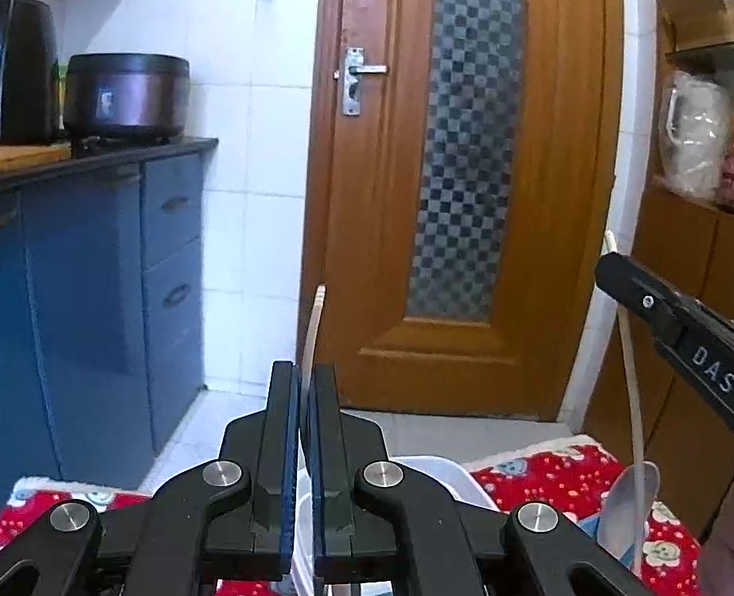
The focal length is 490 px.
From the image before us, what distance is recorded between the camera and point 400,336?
1.422 meters

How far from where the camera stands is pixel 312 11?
1132mm

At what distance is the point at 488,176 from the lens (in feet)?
4.197

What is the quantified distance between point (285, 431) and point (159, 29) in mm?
1408

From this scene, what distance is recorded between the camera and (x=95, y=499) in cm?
33.1

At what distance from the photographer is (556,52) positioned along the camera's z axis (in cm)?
115.3

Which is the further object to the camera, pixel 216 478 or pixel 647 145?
pixel 647 145

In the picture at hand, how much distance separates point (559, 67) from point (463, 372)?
3.030ft

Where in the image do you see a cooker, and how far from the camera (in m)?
(128, 92), 0.917 m

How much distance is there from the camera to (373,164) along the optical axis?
125.4 cm

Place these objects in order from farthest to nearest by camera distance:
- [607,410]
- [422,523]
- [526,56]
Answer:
1. [607,410]
2. [526,56]
3. [422,523]

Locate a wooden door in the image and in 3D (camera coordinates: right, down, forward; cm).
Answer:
[478, 101], at (30.5, -51.1, 120.9)

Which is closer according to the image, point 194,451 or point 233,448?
point 233,448

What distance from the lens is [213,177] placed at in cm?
128.9

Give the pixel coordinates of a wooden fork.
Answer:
(311, 331)

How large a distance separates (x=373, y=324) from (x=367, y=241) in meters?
0.242

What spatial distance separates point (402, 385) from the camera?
58.10 inches

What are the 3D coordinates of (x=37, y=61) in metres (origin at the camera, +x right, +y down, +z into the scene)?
(-0.590, -0.420, 0.665)

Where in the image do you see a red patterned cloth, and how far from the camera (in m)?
(556, 480), 0.425 m

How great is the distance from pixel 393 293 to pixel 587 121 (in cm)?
74.0

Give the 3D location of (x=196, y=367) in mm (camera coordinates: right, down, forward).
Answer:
(-509, 217, 1416)
